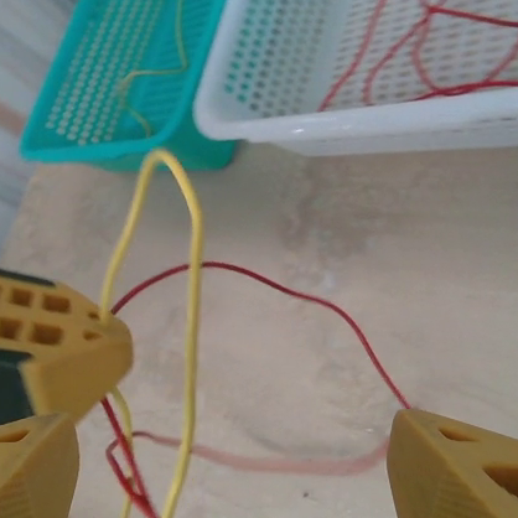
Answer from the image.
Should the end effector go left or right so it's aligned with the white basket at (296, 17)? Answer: My answer: right.
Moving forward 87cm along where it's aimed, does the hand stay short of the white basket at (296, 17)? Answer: no
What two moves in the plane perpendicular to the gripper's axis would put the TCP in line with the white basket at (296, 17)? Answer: Go 5.4cm to the right and 6.8cm up.
